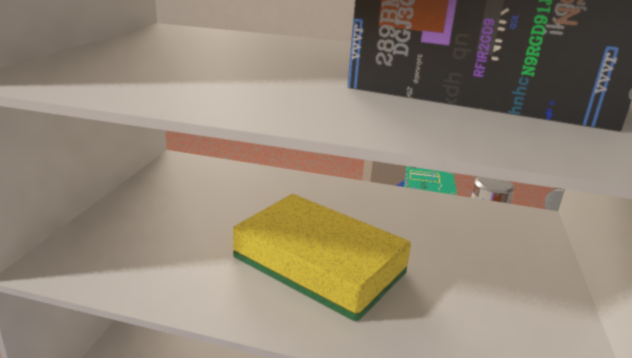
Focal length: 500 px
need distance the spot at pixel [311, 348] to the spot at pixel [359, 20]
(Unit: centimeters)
distance from the spot at pixel [311, 348] to the spot at pixel [359, 20] is roughly 19.8cm
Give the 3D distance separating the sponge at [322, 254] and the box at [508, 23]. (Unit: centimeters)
The box at [508, 23] lies at a distance from the sponge at [322, 254] of about 18.1cm.
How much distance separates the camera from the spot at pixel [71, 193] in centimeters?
The camera sees the spot at pixel [71, 193] at a depth of 40.9cm.
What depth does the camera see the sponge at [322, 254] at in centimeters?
The depth at the sponge at [322, 254] is 34.4cm.
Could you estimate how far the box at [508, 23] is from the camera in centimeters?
The box at [508, 23] has a depth from the camera of 27.0cm.
